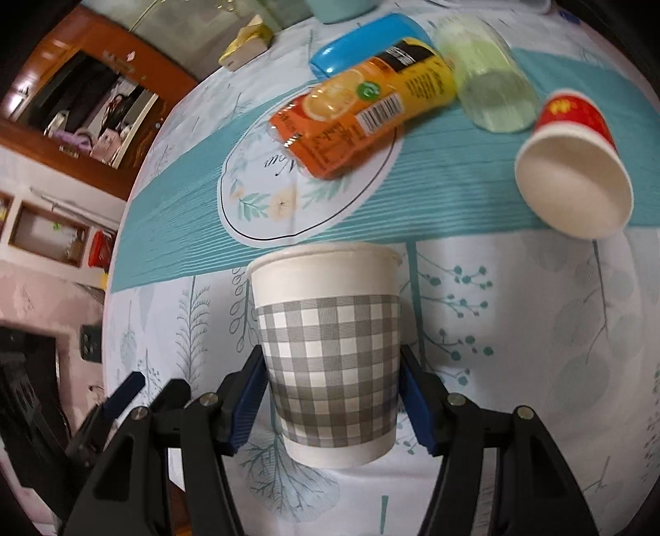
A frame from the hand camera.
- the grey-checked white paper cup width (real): 2.2 inches
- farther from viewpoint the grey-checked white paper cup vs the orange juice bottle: The orange juice bottle
